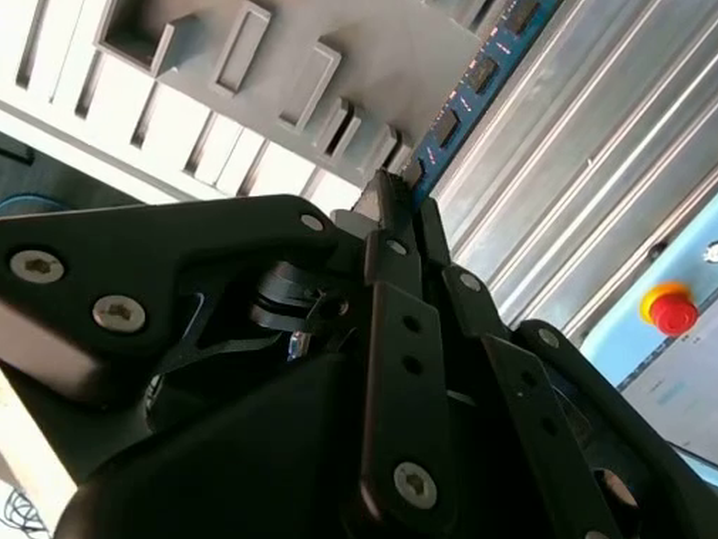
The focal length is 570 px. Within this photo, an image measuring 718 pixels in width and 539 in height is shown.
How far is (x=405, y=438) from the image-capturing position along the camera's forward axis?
0.073 m

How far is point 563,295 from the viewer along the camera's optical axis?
44.0 cm

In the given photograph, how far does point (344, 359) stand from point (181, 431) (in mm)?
31

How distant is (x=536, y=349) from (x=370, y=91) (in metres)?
0.272

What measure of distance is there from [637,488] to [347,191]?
0.318 m

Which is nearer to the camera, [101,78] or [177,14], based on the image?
[177,14]

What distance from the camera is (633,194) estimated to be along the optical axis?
1.302 feet

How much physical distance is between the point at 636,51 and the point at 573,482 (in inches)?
13.70

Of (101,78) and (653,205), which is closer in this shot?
(101,78)

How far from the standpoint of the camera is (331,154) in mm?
358

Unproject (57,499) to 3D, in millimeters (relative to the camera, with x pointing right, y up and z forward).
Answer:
(-36, -27, 67)

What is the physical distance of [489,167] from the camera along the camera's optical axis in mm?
388

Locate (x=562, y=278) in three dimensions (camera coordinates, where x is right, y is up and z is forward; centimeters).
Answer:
(15.6, -0.6, 43.3)

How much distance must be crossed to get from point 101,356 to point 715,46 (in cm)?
40.8

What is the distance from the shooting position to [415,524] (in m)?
0.063

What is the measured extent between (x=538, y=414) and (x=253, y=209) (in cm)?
6.3

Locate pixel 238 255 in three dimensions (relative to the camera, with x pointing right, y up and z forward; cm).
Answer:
(-2.1, 0.3, 9.9)

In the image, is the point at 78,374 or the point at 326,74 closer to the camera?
the point at 78,374

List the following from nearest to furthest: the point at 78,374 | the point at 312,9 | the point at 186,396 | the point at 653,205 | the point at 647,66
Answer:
the point at 78,374 < the point at 186,396 < the point at 312,9 < the point at 647,66 < the point at 653,205

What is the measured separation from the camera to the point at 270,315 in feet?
0.367

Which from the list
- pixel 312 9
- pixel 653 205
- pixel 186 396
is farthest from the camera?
pixel 653 205

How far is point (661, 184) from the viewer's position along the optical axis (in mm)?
393

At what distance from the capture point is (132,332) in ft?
0.241
